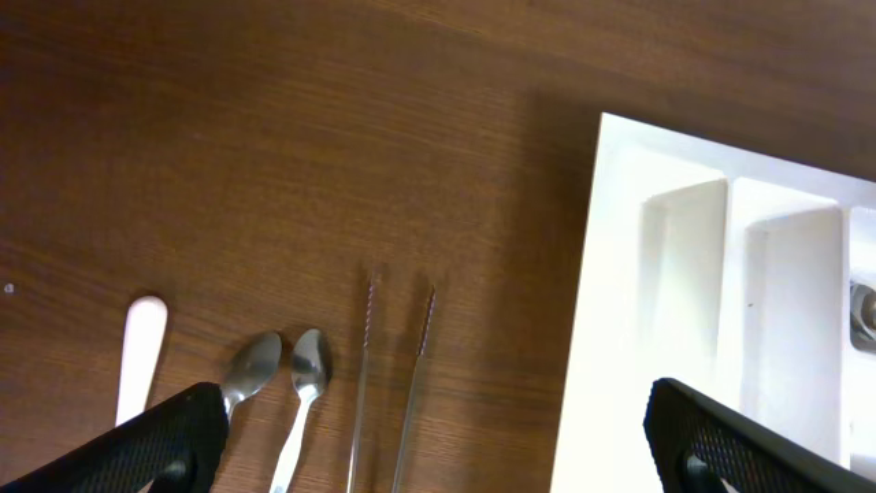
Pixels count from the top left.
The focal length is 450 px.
If the gripper slid straight sideways into the white handle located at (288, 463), which side of the white handle, as the camera sees it, would take the hit, right or left? -> Right
Which way should the white handle slide to get closer to the centre of the photo, left or right? -> Right
